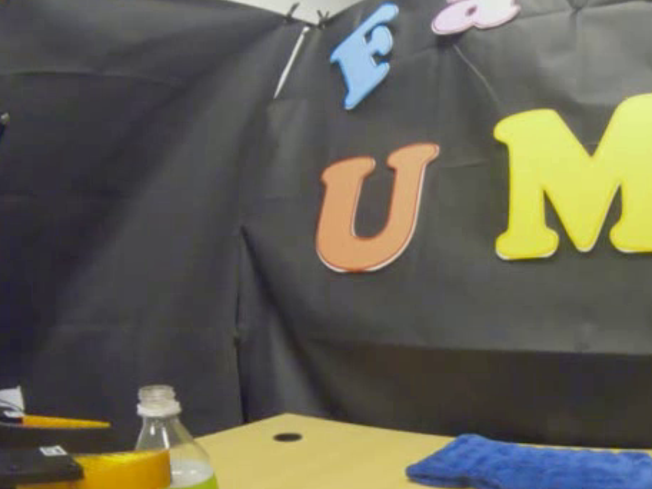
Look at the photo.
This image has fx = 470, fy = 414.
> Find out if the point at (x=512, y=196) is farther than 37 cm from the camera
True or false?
True
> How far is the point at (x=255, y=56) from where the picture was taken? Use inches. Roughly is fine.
Around 52 in
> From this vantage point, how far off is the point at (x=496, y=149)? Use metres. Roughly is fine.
Around 0.79 m
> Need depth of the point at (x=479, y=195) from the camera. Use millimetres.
Around 787 mm
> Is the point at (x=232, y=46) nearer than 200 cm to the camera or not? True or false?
True
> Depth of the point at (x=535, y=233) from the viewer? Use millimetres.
Around 686 mm
